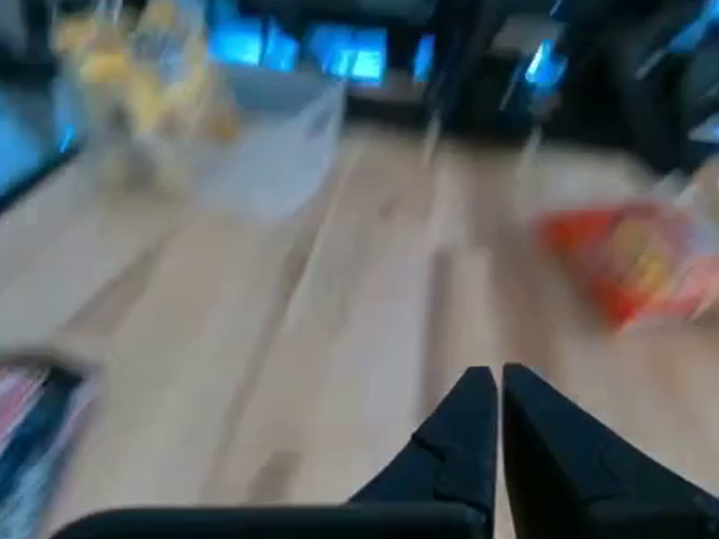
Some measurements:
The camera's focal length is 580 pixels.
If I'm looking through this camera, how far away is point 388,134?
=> 63.4 centimetres.
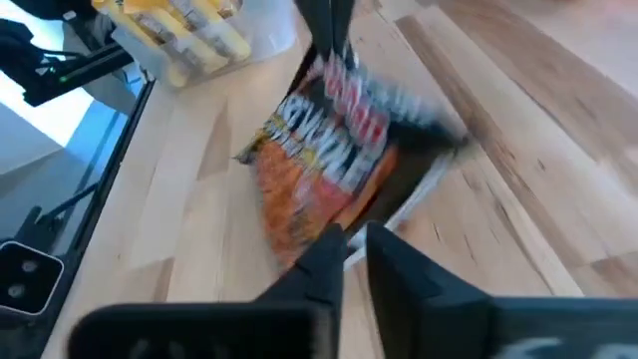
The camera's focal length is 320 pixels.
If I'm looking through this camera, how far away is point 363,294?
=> 16.8 centimetres.
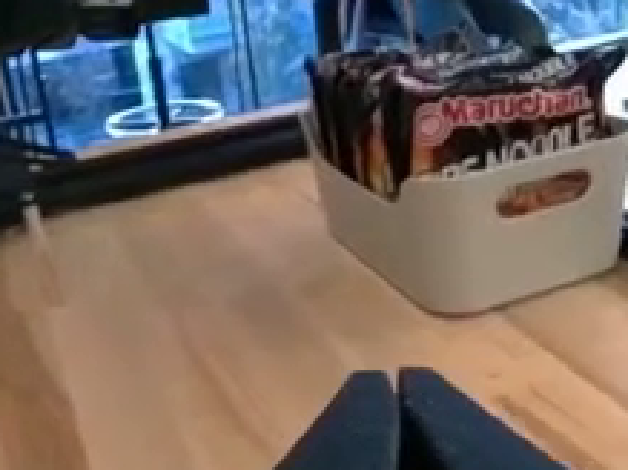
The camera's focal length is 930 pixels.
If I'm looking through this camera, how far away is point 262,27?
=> 344.8 centimetres.
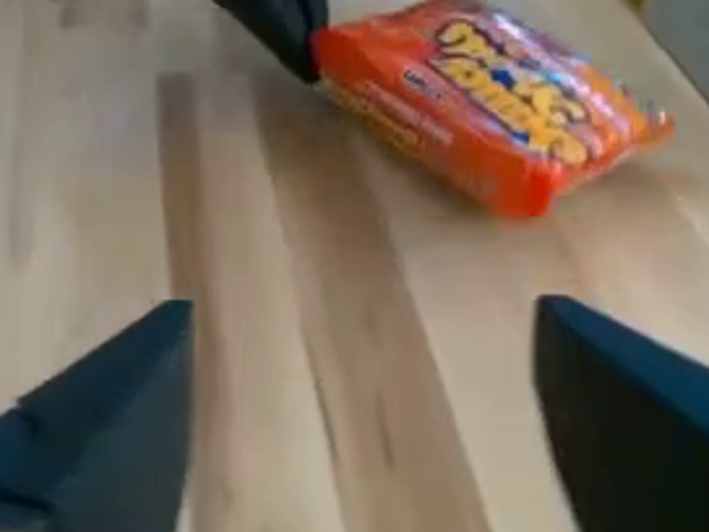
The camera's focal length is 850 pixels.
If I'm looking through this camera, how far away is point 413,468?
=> 27.0 centimetres.
